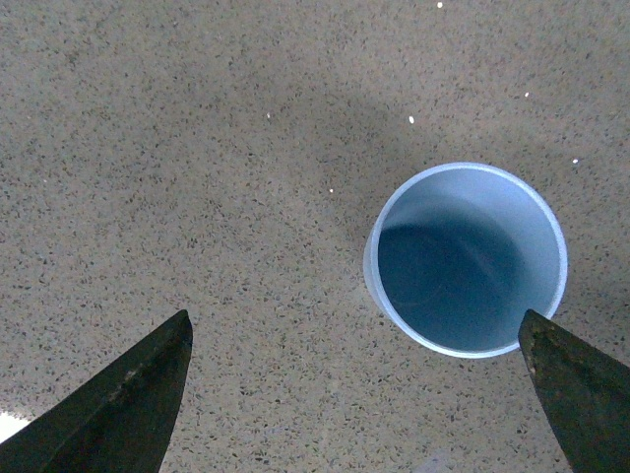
The side offset from the fingertips to the blue cup works out to 83 mm to the right.
Along where the gripper points, the separation between its tips and the blue cup is 126 mm.
